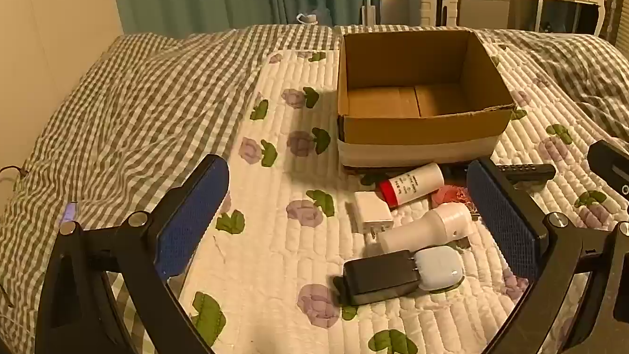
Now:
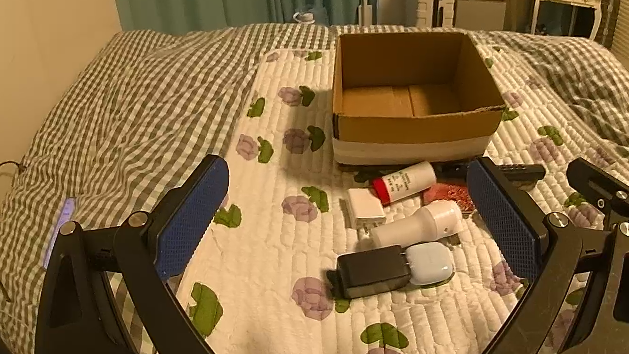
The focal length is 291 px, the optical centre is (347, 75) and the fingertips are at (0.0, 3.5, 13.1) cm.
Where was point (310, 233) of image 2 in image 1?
[315, 238]
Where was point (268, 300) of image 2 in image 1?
[273, 308]
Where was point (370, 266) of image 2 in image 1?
[378, 272]
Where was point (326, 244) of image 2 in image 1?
[332, 250]
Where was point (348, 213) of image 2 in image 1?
[355, 217]
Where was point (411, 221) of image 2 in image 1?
[419, 224]
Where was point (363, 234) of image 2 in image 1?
[370, 238]
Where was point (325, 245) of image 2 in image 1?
[331, 251]
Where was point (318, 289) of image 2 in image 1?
[325, 296]
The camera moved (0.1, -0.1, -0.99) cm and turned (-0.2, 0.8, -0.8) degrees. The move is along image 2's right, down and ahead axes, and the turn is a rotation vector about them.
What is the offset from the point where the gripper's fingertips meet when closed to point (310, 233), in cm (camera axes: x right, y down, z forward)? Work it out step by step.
In image 1: (315, 238)
Lens distortion: too large to triangulate
Estimated depth ≈ 29.0 cm
Right of the camera ≈ -4.2 cm
Down from the camera ≈ 17.8 cm
From the fingertips = (right, down, depth) - fingertips = (-4.2, 17.8, 29.0) - (0.0, 3.5, 13.1) = (-4.2, 14.3, 15.9) cm
Between the fingers? no
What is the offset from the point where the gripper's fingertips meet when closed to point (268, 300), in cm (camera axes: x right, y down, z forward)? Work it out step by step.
In image 1: (273, 308)
Lens distortion: too large to triangulate
Estimated depth ≈ 20.5 cm
Right of the camera ≈ -7.5 cm
Down from the camera ≈ 21.1 cm
From the fingertips = (right, down, depth) - fingertips = (-7.5, 21.1, 20.5) - (0.0, 3.5, 13.1) = (-7.5, 17.6, 7.4) cm
Between the fingers? no
